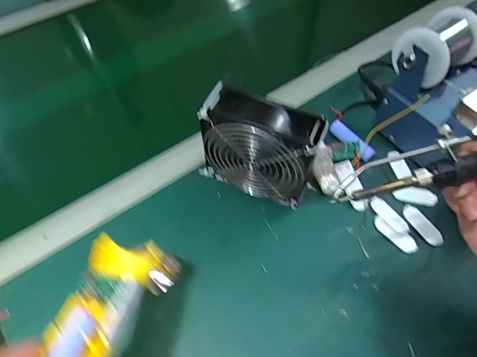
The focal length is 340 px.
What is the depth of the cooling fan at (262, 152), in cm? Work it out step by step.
Opposite edges: (196, 114), (314, 155)
Physical span ~ 13.8 cm
Span in the image = sqrt((314 - 196)**2 + (155 - 114)**2) = 125 px
Distance from the camera = focal length * physical span / span in the image = 340 * 13.8 / 125 = 37.5 cm
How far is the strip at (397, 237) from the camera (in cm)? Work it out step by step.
Opposite edges: (374, 216), (416, 251)
Physical span ~ 6.2 cm
Span in the image = sqrt((416 - 374)**2 + (251 - 216)**2) = 55 px
Distance from the camera = focal length * physical span / span in the image = 340 * 6.2 / 55 = 38.3 cm
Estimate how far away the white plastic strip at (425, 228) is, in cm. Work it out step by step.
Opposite edges: (404, 206), (441, 244)
Physical span ~ 6.1 cm
Span in the image = sqrt((441 - 404)**2 + (244 - 206)**2) = 53 px
Distance from the camera = focal length * physical span / span in the image = 340 * 6.1 / 53 = 39.1 cm
